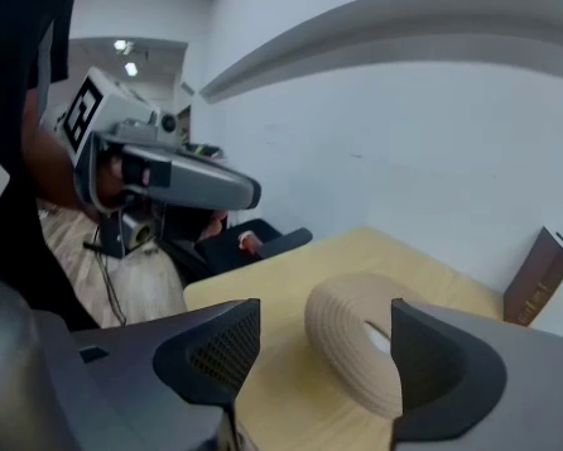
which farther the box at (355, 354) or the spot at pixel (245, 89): the spot at pixel (245, 89)
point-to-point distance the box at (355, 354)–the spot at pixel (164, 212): 25.8 centimetres
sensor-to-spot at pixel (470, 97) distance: 27.1 centimetres
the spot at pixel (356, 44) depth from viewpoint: 49.3 centimetres
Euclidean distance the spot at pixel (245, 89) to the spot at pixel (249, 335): 164.7 centimetres
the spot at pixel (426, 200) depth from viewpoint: 45.7 centimetres
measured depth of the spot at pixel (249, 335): 8.8 centimetres
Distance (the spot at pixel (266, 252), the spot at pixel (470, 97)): 79.8 centimetres
